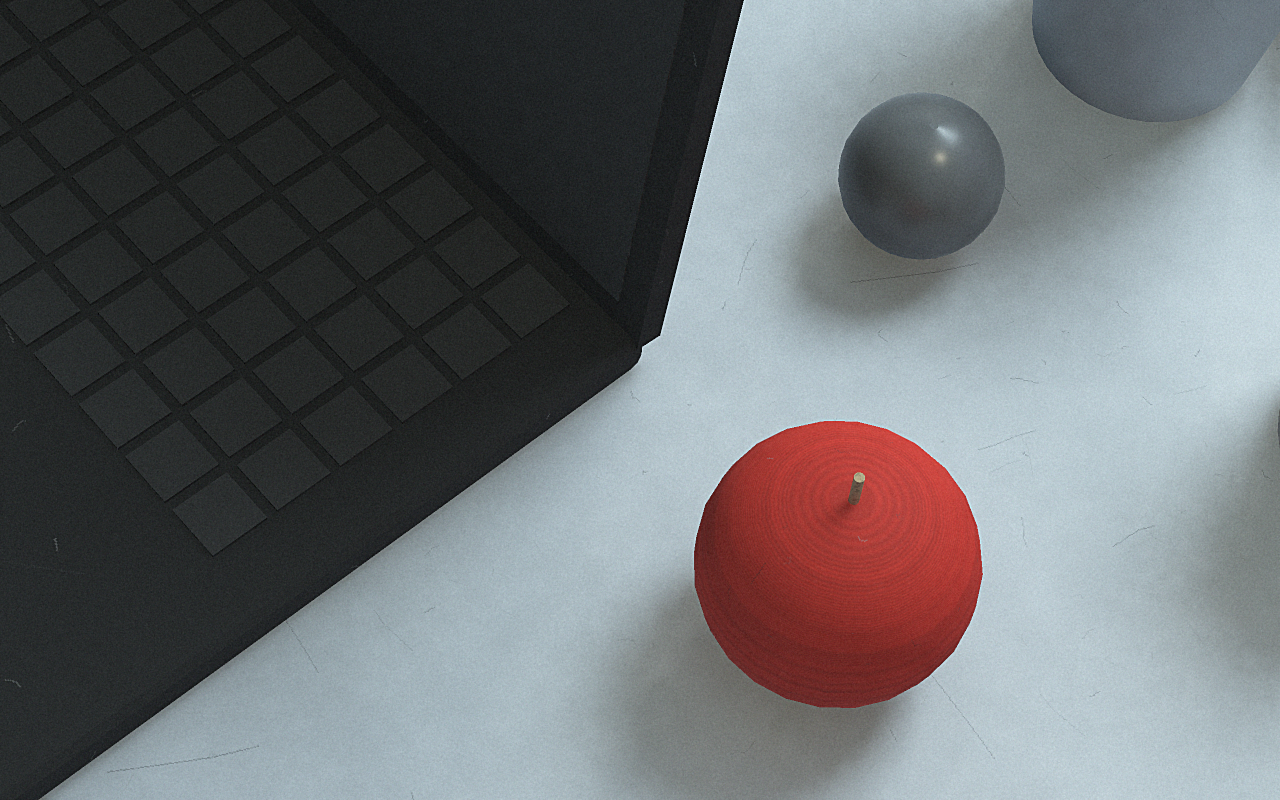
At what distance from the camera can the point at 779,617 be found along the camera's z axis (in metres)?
0.567

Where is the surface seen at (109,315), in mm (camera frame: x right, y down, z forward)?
(-132, -21, 640)

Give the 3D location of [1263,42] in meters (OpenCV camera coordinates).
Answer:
(0.164, -0.094, 0.680)

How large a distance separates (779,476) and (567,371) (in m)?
0.084

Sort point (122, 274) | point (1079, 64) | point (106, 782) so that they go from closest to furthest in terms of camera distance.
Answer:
point (106, 782) < point (122, 274) < point (1079, 64)

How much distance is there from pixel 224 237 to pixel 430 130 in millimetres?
61

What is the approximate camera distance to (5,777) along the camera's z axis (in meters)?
0.577

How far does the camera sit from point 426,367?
0.637 metres

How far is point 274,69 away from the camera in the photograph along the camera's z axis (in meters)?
0.682

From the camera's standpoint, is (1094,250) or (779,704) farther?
(1094,250)

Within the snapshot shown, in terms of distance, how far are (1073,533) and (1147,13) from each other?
13.5 cm

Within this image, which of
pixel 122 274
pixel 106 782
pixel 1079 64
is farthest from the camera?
pixel 1079 64

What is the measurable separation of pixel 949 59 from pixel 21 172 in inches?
9.92

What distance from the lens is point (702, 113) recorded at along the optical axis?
0.578m

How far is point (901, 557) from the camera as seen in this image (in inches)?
22.27

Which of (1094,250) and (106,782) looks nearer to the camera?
(106,782)

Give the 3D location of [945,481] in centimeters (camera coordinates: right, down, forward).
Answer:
(6.9, 1.8, 58.3)

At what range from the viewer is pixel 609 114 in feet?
1.971

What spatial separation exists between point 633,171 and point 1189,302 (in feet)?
0.536

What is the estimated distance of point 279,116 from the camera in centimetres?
67.5

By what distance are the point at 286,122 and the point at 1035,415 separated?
0.683ft

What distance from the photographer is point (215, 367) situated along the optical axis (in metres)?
0.634
